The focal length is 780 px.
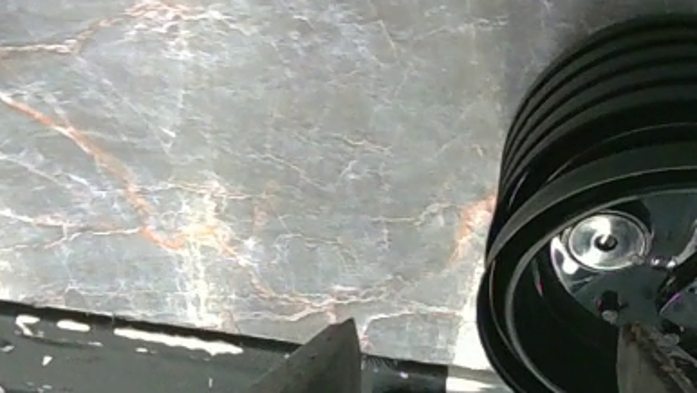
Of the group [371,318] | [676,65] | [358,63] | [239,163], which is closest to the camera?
[676,65]

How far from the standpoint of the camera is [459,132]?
23.1 centimetres

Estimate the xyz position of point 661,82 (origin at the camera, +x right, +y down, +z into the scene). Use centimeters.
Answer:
(6.4, -2.4, 15.3)

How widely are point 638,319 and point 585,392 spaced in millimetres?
22

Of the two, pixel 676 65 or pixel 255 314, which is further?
pixel 255 314

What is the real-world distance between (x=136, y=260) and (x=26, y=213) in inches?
1.45

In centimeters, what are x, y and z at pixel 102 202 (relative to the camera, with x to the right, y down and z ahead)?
(-7.7, 0.3, 27.1)

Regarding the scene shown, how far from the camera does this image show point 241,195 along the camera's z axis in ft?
0.850

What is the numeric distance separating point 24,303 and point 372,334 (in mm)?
126

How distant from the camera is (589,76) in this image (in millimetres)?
172

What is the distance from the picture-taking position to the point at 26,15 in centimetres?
23.6

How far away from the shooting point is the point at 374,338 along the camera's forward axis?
287mm

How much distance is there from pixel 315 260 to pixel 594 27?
0.121m

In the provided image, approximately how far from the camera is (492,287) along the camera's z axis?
167mm

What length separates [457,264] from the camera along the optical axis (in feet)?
0.853

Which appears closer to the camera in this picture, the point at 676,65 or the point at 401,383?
the point at 676,65

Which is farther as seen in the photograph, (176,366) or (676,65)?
(176,366)

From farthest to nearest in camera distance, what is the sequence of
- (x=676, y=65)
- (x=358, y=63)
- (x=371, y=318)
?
(x=371, y=318)
(x=358, y=63)
(x=676, y=65)

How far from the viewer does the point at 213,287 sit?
0.285m

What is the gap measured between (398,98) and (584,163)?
0.284ft

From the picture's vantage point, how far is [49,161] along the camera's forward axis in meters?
0.265

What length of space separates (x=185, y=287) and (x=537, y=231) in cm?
16.8

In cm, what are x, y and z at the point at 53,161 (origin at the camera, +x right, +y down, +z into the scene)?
(-8.9, -1.0, 26.5)
